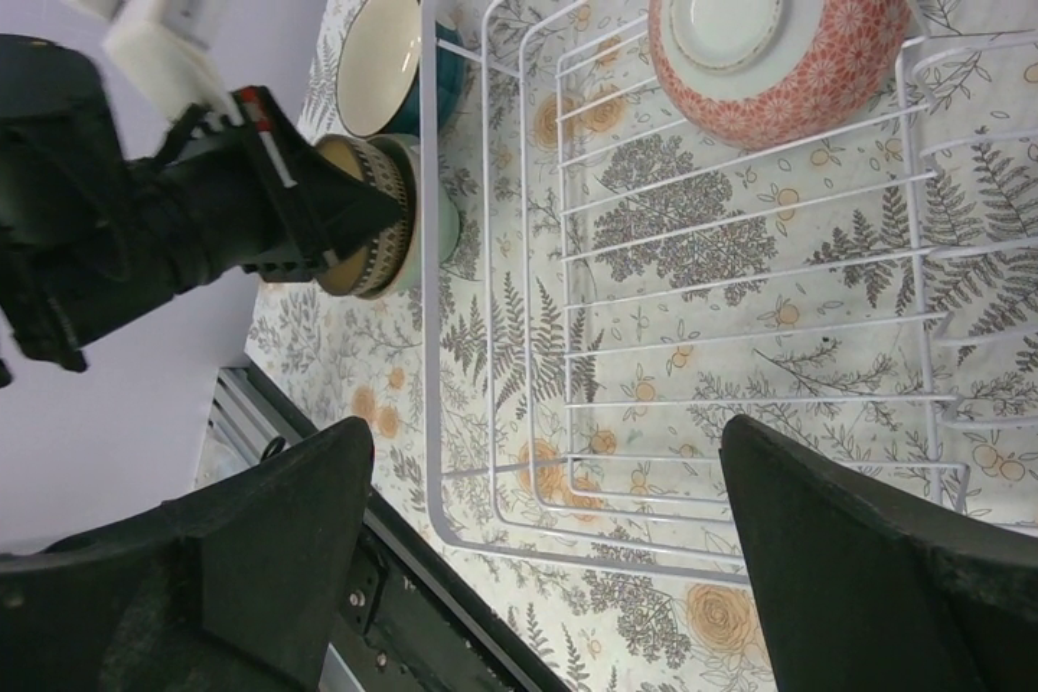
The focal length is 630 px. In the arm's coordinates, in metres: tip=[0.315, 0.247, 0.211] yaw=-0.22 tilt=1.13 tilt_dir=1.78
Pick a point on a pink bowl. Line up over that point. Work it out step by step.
Pink bowl: pixel (766, 92)
Going straight down, the gripper lands at: (828, 418)
Offset right in the picture ≈ 0.004 m
Offset up in the picture ≈ 0.137 m
Picture right, in the arm's axes = (cos(yaw), sin(yaw)) = (cos(-0.22), sin(-0.22)) = (0.976, -0.218)
Picture up, in the arm's axes = (-sin(yaw), cos(yaw)) = (0.218, 0.976)
Move = offset right × picture right + offset up × picture up = 0.004 × (0.976, -0.218) + 0.137 × (0.218, 0.976) = (0.034, 0.133) m
Target = tip + move = (0.315, 0.247) + (0.034, 0.133) = (0.349, 0.380) m
Length of the move = √(0.034² + 0.133²) = 0.137 m
Already lined up (within 0.02 m)? 0.137 ≥ 0.02, so no
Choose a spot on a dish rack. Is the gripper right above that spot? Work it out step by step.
Dish rack: pixel (537, 539)
Going straight down, the gripper lands at: (828, 418)
Offset right in the picture ≈ -0.193 m
Offset up in the picture ≈ -0.082 m
Picture right, in the arm's axes = (cos(yaw), sin(yaw)) = (cos(-0.22), sin(-0.22)) = (0.976, -0.218)
Picture up, in the arm's axes = (-sin(yaw), cos(yaw)) = (0.218, 0.976)
Move = offset right × picture right + offset up × picture up = -0.193 × (0.976, -0.218) + (-0.082) × (0.218, 0.976) = (-0.206, -0.038) m
Target = tip + move = (0.315, 0.247) + (-0.206, -0.038) = (0.109, 0.209) m
Length of the move = √((-0.206)² + (-0.038)²) = 0.209 m
Lined up (within 0.02 m)? 0.209 ≥ 0.02, so no
